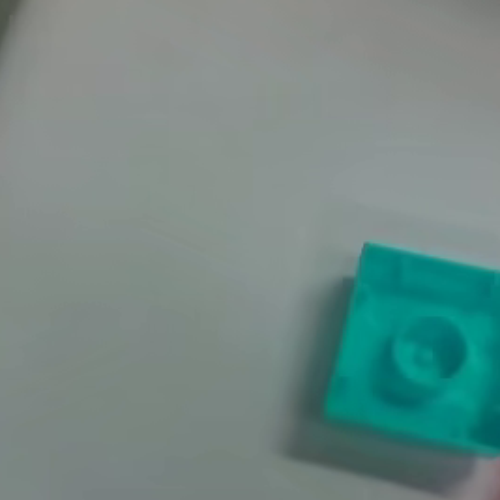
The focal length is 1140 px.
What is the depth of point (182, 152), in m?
0.219
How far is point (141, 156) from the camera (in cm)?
21.9
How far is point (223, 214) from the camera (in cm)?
21.7
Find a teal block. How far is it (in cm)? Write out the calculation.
Pixel: (439, 328)
Edges: (413, 439), (452, 262)
Span in pixels = √((452 - 413)² + (439 - 262)²) = 181 px
Real span ≈ 3.2 cm
Depth = focal length · real span / span in pixels = 1140 · 3.2 / 181 = 20.2 cm
